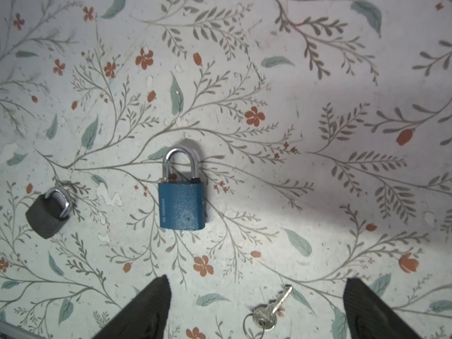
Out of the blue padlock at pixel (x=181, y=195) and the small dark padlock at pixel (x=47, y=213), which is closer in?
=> blue padlock
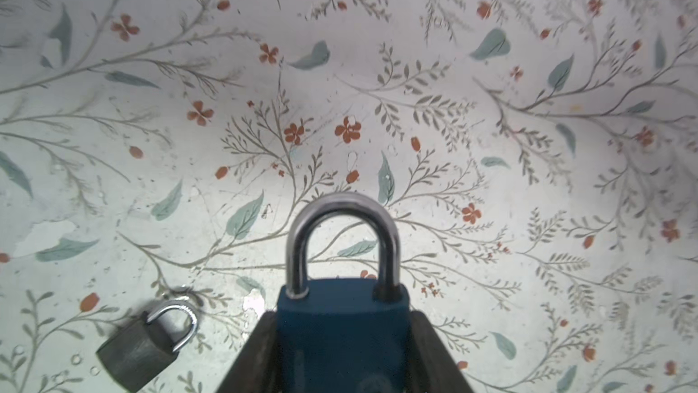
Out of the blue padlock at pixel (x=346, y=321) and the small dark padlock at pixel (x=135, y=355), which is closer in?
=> blue padlock
